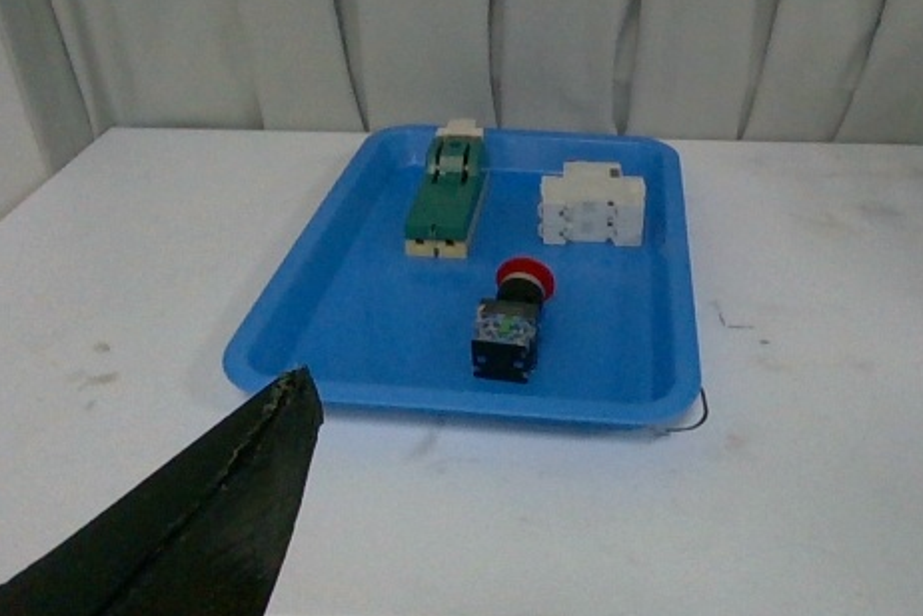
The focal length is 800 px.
Input: State whether the button seen at (512, 317) appears left or right of the gripper.
Output: left
Input: Robot, how far forward along the approach axis is the button seen at (512, 317) from your fingertips?
Output: 0.295 m
